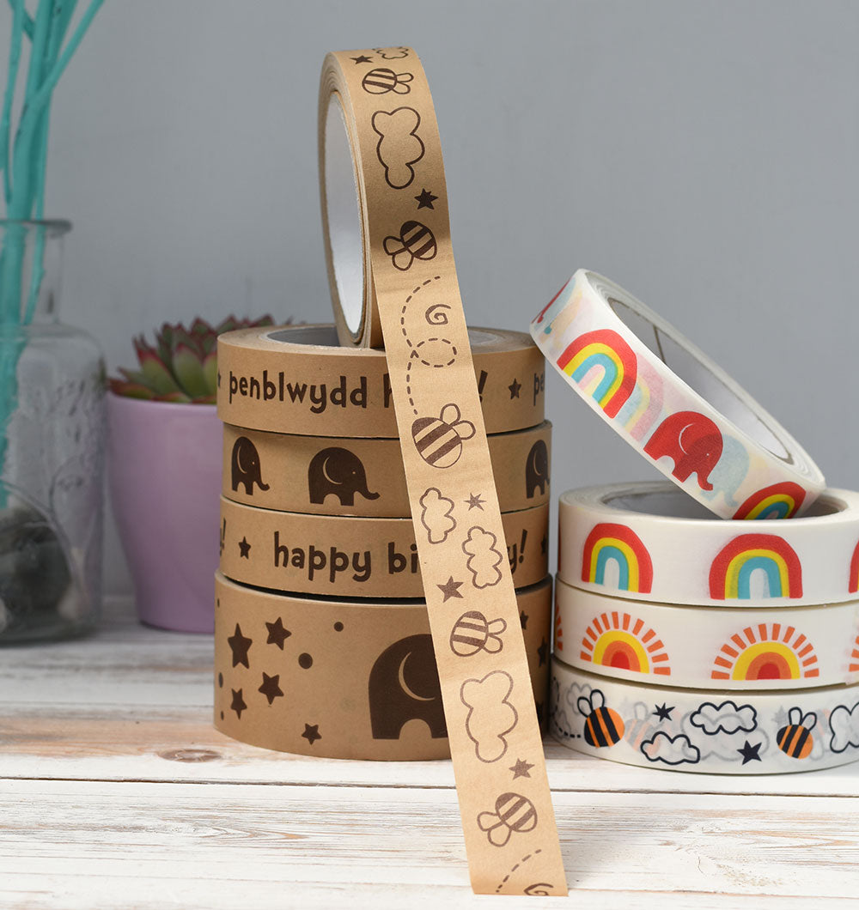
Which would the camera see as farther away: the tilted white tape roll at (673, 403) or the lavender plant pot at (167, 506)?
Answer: the lavender plant pot
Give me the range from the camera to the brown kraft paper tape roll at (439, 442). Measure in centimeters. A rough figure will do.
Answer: 52 centimeters
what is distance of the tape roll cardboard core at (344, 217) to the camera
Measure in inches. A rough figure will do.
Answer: 24 inches
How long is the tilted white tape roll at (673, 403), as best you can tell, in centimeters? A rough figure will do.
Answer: 10 centimeters
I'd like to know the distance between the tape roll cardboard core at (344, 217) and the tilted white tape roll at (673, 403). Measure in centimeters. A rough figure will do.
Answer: 14 centimeters
